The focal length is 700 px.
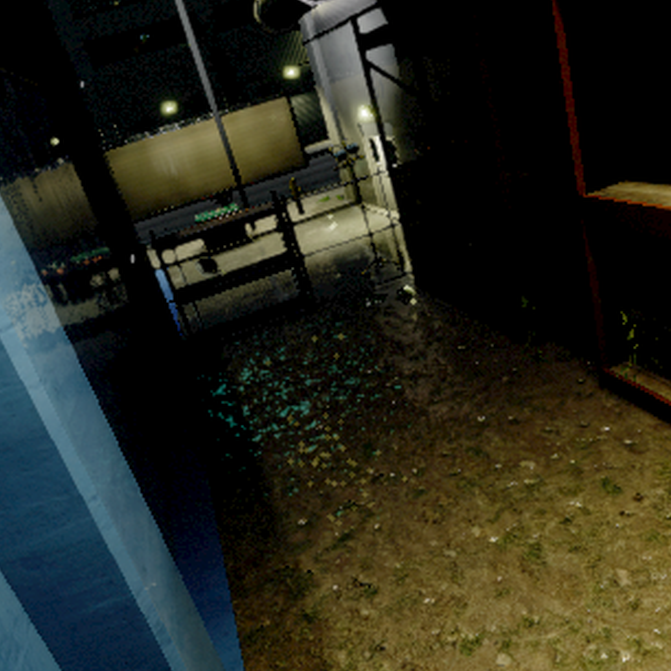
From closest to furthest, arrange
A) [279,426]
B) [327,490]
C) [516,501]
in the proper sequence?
1. [516,501]
2. [327,490]
3. [279,426]

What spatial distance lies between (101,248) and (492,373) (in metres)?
6.46

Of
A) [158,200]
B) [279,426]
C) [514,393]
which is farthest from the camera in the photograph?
[158,200]

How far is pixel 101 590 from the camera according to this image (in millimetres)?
3207

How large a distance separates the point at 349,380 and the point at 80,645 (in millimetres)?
7260

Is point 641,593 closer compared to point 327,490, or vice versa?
point 641,593

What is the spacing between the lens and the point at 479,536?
6.21 m

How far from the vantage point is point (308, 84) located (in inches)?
1890

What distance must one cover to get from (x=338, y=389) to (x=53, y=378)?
7110 millimetres

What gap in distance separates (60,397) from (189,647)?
1.62m

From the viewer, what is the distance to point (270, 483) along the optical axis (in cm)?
816

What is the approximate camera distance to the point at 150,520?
4.06 metres

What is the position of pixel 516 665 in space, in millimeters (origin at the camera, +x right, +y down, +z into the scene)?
(1294, 2366, 4773)

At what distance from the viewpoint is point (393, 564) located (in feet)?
20.3

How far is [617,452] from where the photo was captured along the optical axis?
679 cm

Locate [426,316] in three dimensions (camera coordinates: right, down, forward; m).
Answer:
(1.56, -0.25, 11.91)

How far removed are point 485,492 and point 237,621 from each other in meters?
2.66

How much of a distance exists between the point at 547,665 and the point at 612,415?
3.44 m

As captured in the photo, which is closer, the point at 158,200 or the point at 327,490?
the point at 327,490

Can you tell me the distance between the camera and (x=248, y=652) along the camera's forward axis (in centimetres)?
566

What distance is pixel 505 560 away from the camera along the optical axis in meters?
5.81

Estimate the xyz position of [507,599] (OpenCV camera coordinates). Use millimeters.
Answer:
(1377, 2124, 5384)

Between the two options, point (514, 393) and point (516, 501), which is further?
point (514, 393)
